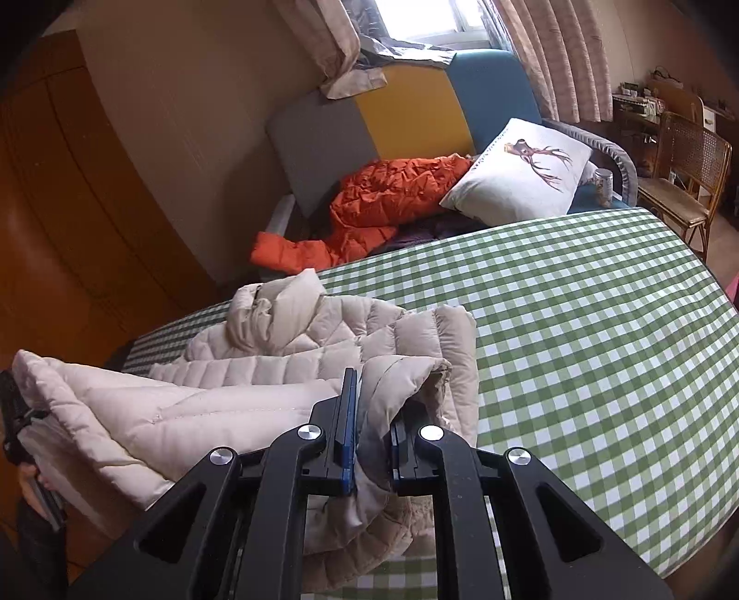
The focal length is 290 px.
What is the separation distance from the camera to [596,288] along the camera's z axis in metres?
0.274

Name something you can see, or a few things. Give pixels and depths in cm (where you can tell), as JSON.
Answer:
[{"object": "wicker chair", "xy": [688, 170]}, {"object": "white deer pillow", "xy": [517, 170], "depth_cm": 59.8}, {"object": "green checked bed", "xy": [601, 345], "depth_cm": 22.7}, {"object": "orange jacket", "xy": [392, 194], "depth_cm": 74.3}]

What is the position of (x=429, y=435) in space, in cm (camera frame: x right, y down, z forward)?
(1.7, 3.8, 7.6)

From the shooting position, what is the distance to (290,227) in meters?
0.915

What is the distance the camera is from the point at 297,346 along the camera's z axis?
1.107ft

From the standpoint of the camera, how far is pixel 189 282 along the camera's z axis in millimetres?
1425

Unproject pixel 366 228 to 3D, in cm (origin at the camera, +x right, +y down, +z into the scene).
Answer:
(-1.5, -22.1, 79.6)

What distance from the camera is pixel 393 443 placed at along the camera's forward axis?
3.11 inches

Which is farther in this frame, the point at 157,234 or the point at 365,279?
the point at 157,234

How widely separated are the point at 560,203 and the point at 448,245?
0.404 m

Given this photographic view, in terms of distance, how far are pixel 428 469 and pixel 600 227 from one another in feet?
1.554

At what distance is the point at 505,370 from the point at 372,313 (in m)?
0.165

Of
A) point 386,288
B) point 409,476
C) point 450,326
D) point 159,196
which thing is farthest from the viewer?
point 159,196

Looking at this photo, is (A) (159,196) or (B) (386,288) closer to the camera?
(B) (386,288)

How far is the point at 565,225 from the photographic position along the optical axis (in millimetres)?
367

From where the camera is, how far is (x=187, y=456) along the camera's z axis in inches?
3.93

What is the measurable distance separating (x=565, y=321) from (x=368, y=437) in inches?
11.11

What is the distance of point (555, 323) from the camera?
27.1cm
